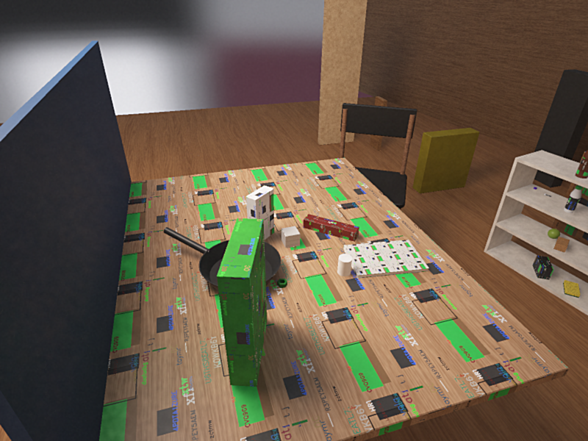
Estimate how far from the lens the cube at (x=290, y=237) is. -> approx. 124cm
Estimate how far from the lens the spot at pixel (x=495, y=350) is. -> approx. 91cm
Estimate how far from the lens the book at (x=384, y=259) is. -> approx. 119cm
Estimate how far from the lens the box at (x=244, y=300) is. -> approx. 69cm
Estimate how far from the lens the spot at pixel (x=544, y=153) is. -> approx. 216cm
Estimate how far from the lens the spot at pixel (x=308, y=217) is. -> approx. 135cm
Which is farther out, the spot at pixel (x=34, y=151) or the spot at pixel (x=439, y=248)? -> the spot at pixel (x=439, y=248)
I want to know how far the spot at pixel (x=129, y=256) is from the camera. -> approx. 121cm
